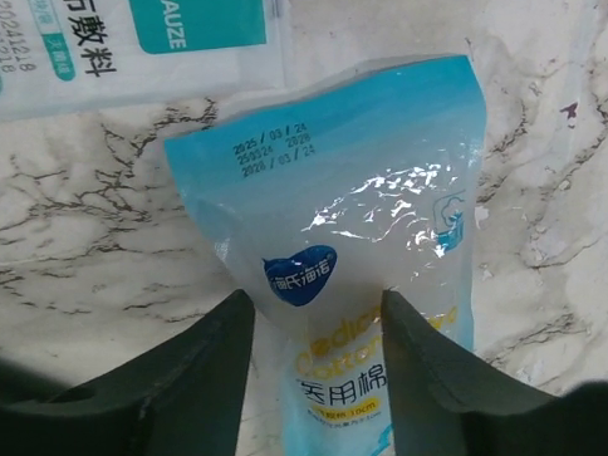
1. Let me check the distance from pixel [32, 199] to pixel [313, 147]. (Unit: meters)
Roughly 0.079 m.
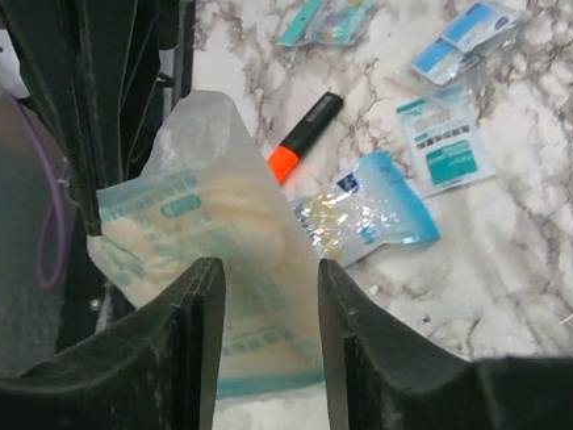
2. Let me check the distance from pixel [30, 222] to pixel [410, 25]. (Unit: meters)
Roughly 0.495 m.
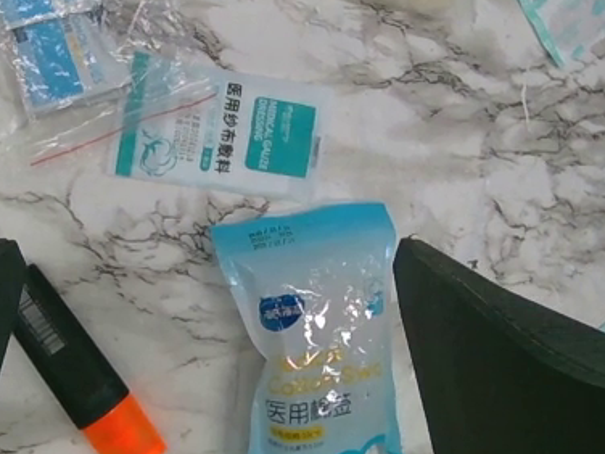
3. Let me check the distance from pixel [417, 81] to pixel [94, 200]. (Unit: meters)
Roughly 0.178 m.
